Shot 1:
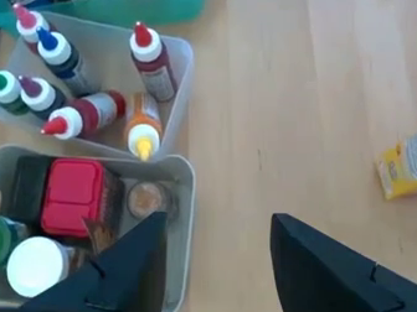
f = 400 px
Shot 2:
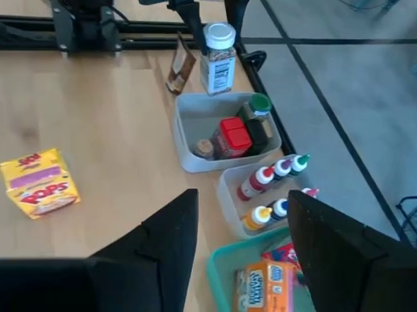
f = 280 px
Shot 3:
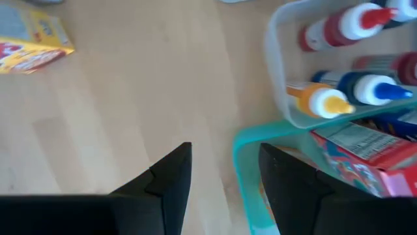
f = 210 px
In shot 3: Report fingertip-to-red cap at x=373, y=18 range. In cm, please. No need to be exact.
The gap from the gripper tips to the red cap at x=373, y=18 is around 17 cm.
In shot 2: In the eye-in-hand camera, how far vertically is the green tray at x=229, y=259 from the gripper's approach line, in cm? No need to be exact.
In the tool frame, the up-or-down offset from the tool line to the green tray at x=229, y=259 is 29 cm down.
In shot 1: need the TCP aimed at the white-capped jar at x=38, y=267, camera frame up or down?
For the jaws to point directly at the white-capped jar at x=38, y=267, the camera frame direction is down.
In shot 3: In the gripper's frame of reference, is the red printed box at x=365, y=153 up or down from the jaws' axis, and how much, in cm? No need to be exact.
For the arm to point straight at the red printed box at x=365, y=153, its up/down shift in the gripper's own frame is 5 cm down.
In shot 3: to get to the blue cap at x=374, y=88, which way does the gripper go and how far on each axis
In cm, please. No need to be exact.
My fingers reach the blue cap at x=374, y=88 once I move 14 cm to the right, 1 cm up and 9 cm forward.
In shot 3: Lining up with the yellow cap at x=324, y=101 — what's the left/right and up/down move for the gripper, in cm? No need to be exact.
Before approaching the yellow cap at x=324, y=101, the arm must first move 9 cm to the right and 0 cm up.
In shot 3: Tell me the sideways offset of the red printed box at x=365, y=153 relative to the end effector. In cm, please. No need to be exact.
The lateral move that lines the hand up with the red printed box at x=365, y=153 is 14 cm to the right.
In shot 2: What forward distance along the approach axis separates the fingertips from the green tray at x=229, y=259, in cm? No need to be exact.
The forward distance from the fingertips along the tool axis to the green tray at x=229, y=259 is 30 cm.
